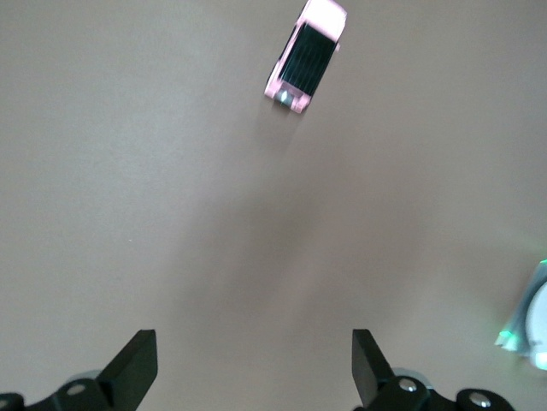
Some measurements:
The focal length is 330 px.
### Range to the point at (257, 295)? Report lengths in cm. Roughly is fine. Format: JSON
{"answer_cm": 42}

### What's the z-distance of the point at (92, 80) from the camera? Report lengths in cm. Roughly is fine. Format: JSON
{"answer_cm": 35}

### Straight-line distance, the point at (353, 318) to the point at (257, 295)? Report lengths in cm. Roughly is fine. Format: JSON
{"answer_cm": 14}

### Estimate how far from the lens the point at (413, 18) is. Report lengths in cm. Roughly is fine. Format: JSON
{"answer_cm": 42}

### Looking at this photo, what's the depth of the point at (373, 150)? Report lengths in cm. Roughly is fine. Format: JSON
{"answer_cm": 43}

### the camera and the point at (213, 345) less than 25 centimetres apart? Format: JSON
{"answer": false}

